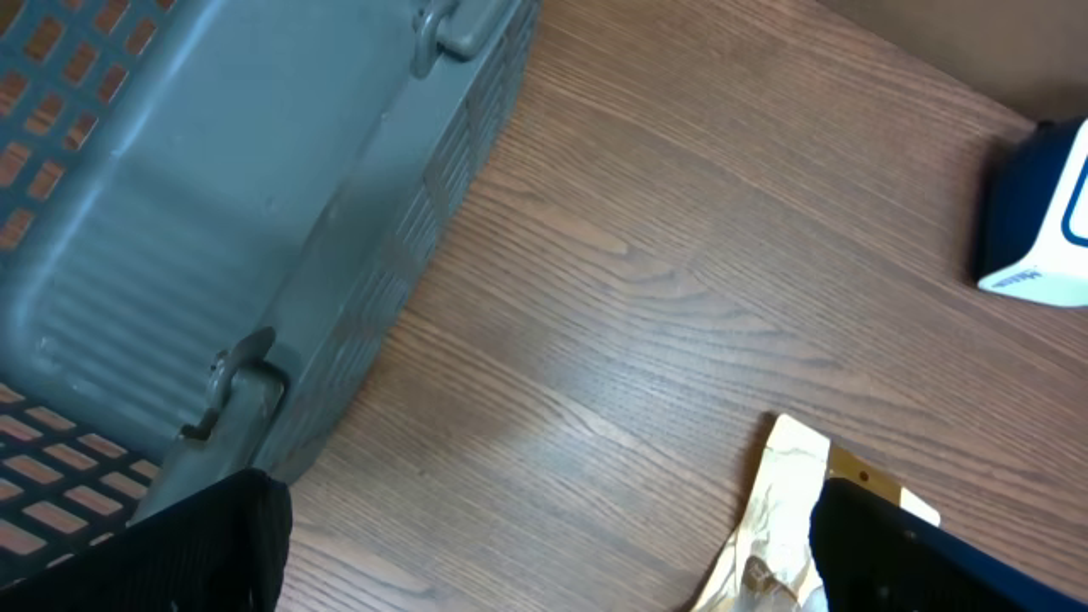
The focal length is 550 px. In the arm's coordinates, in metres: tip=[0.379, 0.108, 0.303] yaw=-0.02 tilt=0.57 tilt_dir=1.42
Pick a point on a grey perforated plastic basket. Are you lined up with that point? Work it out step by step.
Grey perforated plastic basket: at (247, 138)
Spot straight below the gripper: (510, 399)
Offset right in the image ≈ -0.195 m
Offset up in the image ≈ 0.188 m
Image right, in the arm's axes = (cos(yaw), sin(yaw)) = (cos(-0.02), sin(-0.02)) = (1.000, -0.020)
Image up, in the arm's axes = (-sin(yaw), cos(yaw)) = (0.020, 1.000)
Move = offset right * image right + offset up * image up = -0.195 * (1.000, -0.020) + 0.188 * (0.020, 1.000) = (-0.191, 0.192) m
Goal = tip + move = (0.379, 0.108) + (-0.191, 0.192) = (0.188, 0.300) m
Distance to move = sqrt((-0.191)^2 + 0.192^2) = 0.271 m
Lined up (within 0.02 m)? 0.271 >= 0.02, so no
